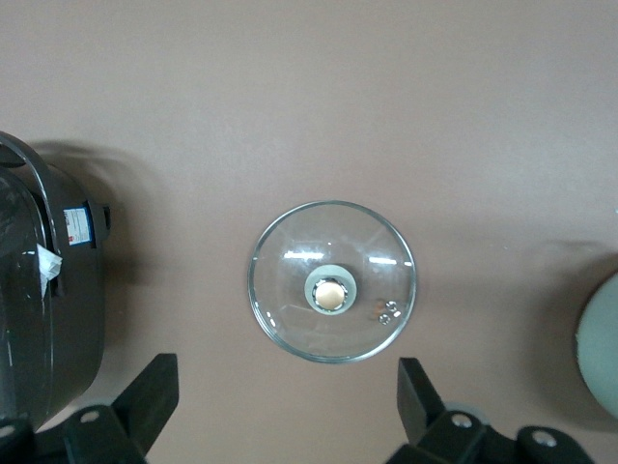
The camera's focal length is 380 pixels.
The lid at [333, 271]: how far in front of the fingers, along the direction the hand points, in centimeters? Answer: About 34.1 cm
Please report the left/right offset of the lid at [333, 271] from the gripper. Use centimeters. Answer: Right: 3.9 cm
